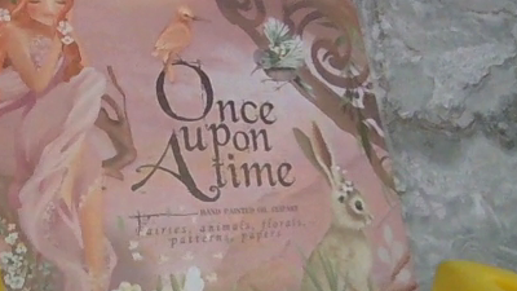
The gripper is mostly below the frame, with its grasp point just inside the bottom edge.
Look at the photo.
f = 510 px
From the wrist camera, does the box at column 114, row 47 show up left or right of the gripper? left
